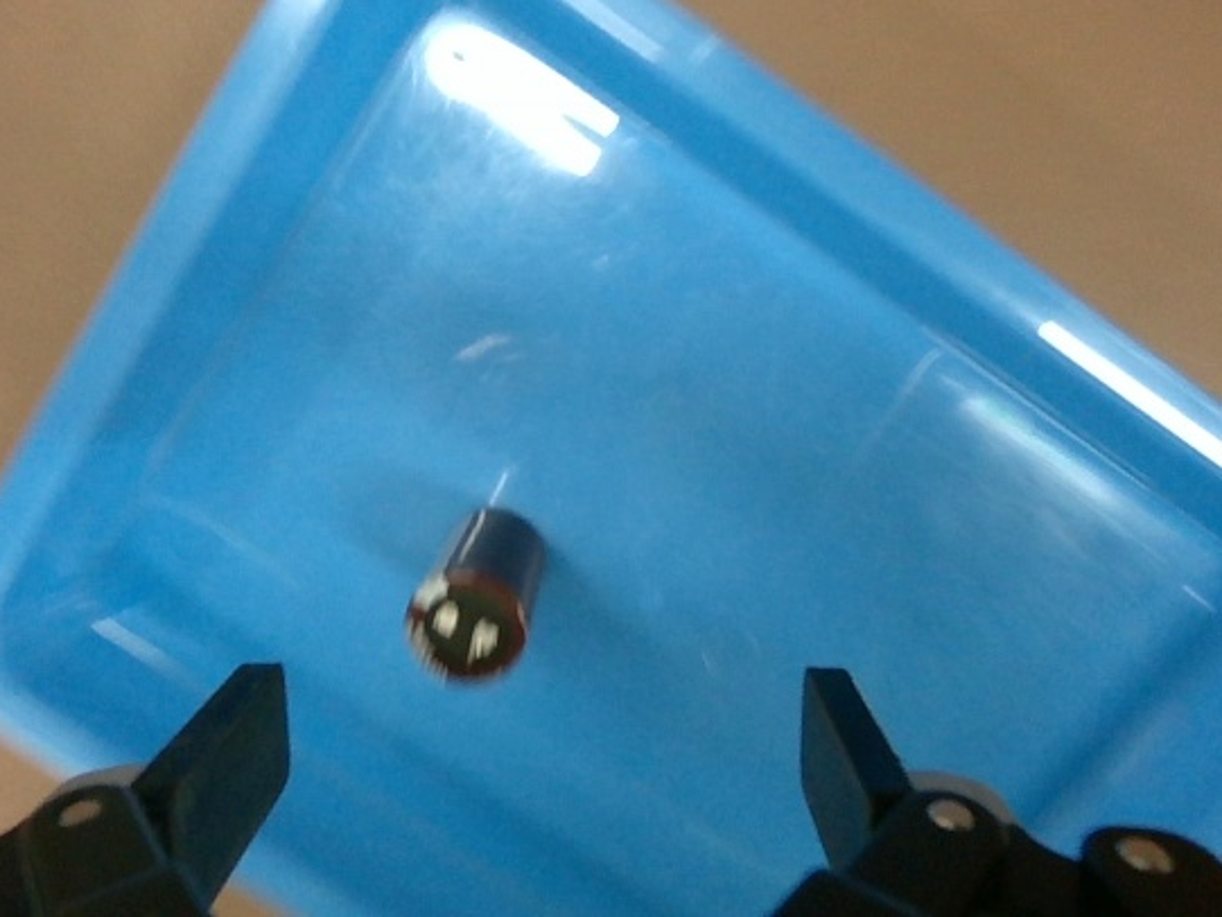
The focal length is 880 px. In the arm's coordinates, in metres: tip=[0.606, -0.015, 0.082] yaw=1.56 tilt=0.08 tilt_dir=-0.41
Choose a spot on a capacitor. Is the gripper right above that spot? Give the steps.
Capacitor: at (479, 590)
Going straight down, the gripper lands at: (573, 547)
Gap right in the image ≈ -0.019 m
Gap up in the image ≈ 0.005 m (measured in the arm's xy plane; from this camera angle, the point appears below the landing spot)
Image right, in the arm's axes = (cos(yaw), sin(yaw)) = (cos(1.56), sin(1.56)) = (0.011, 1.000)
Image up, in the arm's axes = (-sin(yaw), cos(yaw)) = (-1.000, 0.011)
Move = gap right · image right + gap up · image up = -0.019 · (0.011, 1.000) + 0.005 · (-1.000, 0.011) = (-0.005, -0.019) m
Target = tip + move = (0.606, -0.015) + (-0.005, -0.019) = (0.601, -0.034) m
Length of the move = √((-0.005)² + (-0.019)²) = 0.01965 m
Lined up (within 0.02 m)? 0.01965 < 0.02, so yes
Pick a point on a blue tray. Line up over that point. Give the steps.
Blue tray: at (773, 400)
Going straight down, the gripper lands at: (573, 547)
Gap right in the image ≈ 0.058 m
Gap up in the image ≈ 0.043 m
Image right, in the arm's axes = (cos(yaw), sin(yaw)) = (cos(1.56), sin(1.56)) = (0.011, 1.000)
Image up, in the arm's axes = (-sin(yaw), cos(yaw)) = (-1.000, 0.011)
Move = gap right · image right + gap up · image up = 0.058 · (0.011, 1.000) + 0.043 · (-1.000, 0.011) = (-0.042, 0.058) m
Target = tip + move = (0.606, -0.015) + (-0.042, 0.058) = (0.564, 0.043) m
Length of the move = √((-0.042)² + 0.058²) = 0.072 m
Lined up before the move (within 0.02 m)? 0.072 ≥ 0.02, so no
